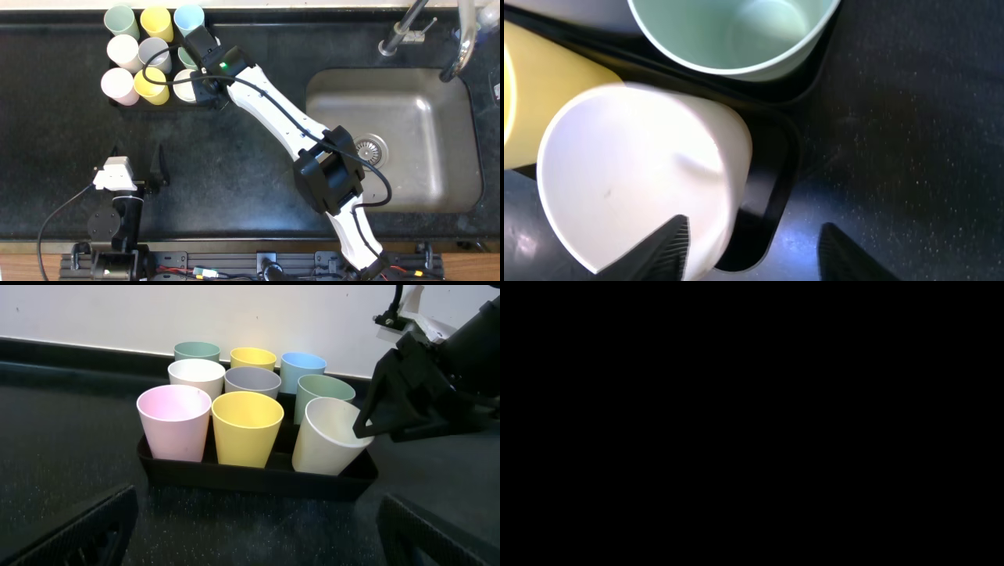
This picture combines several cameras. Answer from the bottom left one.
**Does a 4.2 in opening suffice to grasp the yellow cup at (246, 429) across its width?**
yes

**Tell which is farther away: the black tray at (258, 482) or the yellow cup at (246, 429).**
the black tray

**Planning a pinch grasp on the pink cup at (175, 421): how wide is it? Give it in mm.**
64 mm

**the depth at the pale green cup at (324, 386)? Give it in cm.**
36.2 cm

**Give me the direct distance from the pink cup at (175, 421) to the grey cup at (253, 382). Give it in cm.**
16.0 cm

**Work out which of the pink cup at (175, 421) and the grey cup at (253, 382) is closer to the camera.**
the pink cup

